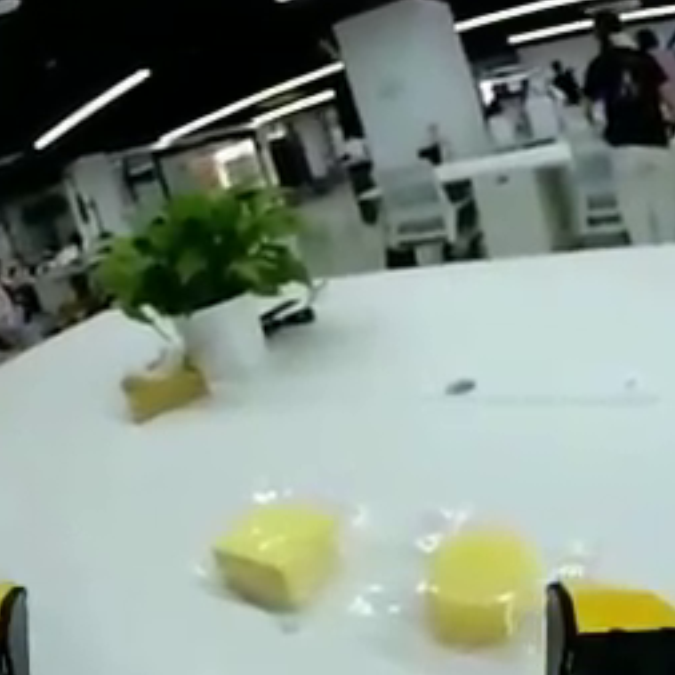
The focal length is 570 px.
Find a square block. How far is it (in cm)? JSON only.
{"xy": [281, 550], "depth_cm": 42.1}
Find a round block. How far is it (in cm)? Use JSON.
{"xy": [481, 582], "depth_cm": 32.4}
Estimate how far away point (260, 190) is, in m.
0.955
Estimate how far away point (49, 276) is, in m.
5.297
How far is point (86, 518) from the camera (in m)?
0.637
